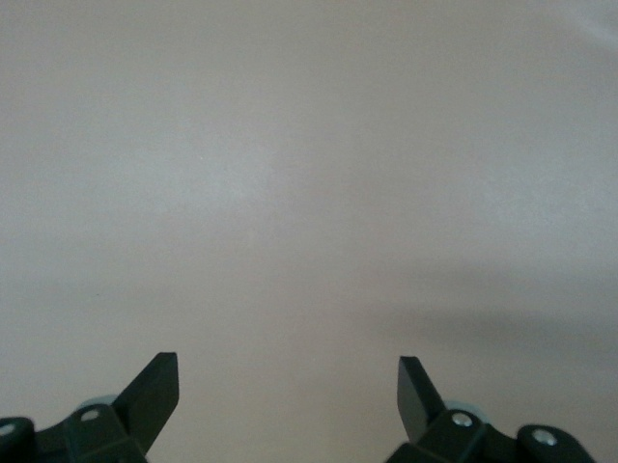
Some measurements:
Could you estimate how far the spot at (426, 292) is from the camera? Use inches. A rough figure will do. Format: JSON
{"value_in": 22}

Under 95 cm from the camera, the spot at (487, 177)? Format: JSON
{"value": true}

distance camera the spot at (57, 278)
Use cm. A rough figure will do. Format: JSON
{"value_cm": 59}

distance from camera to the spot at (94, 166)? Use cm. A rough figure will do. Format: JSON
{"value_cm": 58}

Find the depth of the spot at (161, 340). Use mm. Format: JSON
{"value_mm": 582}

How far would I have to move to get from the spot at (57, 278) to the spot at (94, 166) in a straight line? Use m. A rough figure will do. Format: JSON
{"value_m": 0.19}

